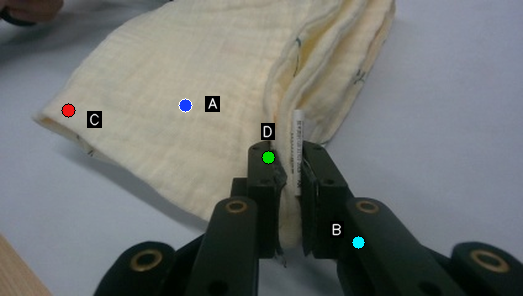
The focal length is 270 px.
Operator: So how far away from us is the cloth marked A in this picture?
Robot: Approximately 16.0 centimetres.
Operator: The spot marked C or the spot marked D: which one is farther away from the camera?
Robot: It's the spot marked C.
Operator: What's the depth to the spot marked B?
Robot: About 6.1 centimetres.
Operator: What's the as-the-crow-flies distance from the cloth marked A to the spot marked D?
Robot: Estimated: 8.6 centimetres.
